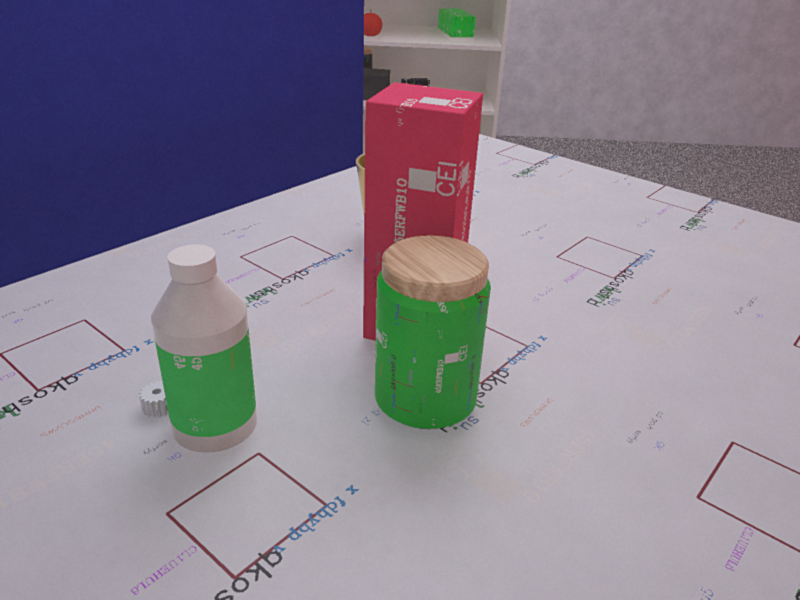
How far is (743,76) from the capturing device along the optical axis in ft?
9.910

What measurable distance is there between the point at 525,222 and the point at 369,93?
1406mm

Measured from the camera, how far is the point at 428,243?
0.494 meters

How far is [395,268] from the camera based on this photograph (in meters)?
0.459

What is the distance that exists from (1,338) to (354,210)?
427mm

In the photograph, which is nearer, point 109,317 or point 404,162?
point 404,162

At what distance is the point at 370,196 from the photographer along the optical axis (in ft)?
1.767

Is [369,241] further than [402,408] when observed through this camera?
Yes

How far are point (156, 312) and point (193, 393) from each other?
6.0 cm

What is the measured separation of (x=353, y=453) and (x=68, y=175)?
68.4 cm

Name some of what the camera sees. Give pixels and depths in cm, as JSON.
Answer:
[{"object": "jar", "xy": [430, 330], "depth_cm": 45.7}, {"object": "gear", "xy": [153, 400], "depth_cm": 50.5}]

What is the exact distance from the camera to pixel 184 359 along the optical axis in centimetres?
43.9

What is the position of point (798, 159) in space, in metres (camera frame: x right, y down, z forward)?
(1.819, -0.641, 3.037)

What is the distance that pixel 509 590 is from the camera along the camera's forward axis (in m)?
0.395

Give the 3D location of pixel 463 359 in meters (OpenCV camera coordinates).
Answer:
(0.046, 0.043, 0.478)

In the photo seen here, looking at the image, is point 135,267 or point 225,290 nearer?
point 225,290

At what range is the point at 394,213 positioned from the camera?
539mm

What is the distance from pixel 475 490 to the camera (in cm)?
46.1
